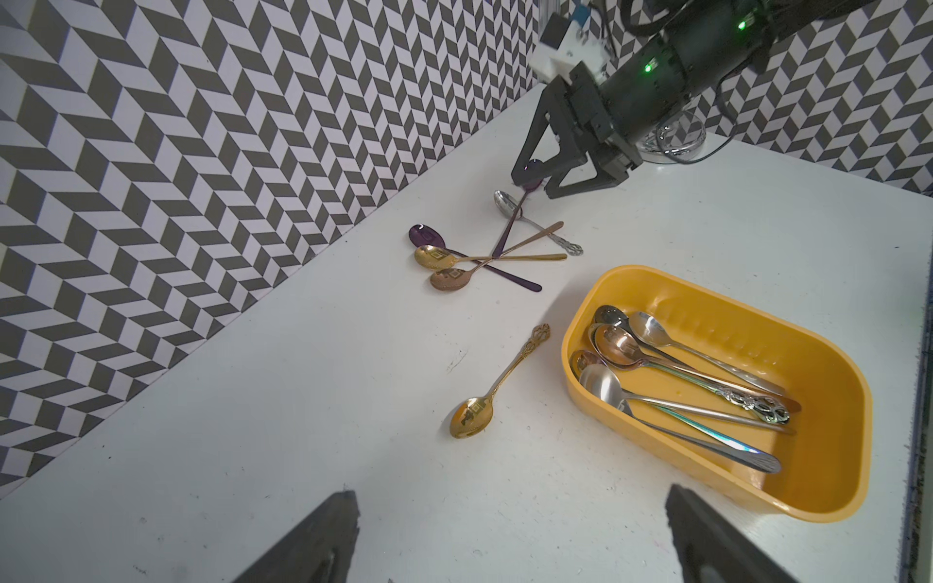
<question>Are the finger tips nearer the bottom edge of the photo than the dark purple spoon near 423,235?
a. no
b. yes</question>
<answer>b</answer>
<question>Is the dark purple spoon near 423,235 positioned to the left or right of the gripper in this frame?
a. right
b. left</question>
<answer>b</answer>
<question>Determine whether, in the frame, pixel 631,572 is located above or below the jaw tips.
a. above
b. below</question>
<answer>b</answer>
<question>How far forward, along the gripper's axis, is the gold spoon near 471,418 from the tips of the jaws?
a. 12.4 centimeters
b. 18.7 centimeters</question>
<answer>b</answer>
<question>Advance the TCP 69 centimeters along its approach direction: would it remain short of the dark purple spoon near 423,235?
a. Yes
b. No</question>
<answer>b</answer>
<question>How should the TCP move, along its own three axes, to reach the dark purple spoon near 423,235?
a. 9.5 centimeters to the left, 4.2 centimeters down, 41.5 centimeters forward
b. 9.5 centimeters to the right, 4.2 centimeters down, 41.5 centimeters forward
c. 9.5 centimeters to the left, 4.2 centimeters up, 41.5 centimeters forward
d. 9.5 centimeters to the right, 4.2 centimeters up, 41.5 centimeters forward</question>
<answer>a</answer>
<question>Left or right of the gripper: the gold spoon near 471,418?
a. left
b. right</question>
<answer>a</answer>
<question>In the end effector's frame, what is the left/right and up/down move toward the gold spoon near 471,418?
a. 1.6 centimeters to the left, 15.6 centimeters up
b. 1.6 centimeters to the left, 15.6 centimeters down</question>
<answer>b</answer>
